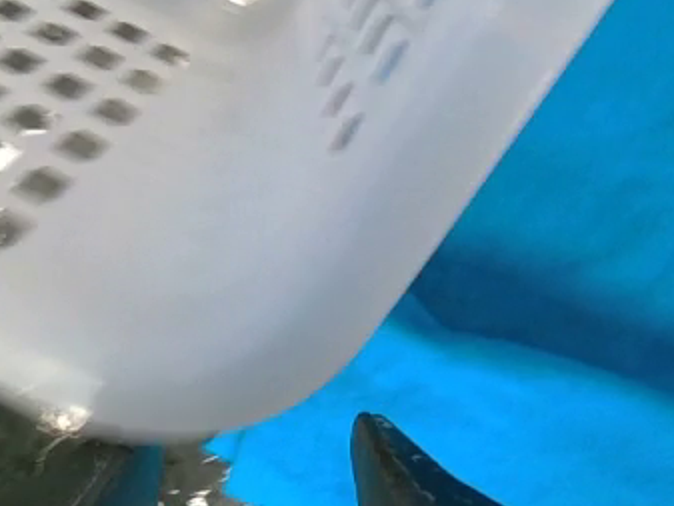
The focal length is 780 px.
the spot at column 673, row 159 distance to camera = 193 mm
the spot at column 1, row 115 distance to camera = 129 mm
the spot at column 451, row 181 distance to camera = 96 mm
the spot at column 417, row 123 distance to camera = 96 mm
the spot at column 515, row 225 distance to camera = 202 mm
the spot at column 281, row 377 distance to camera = 103 mm
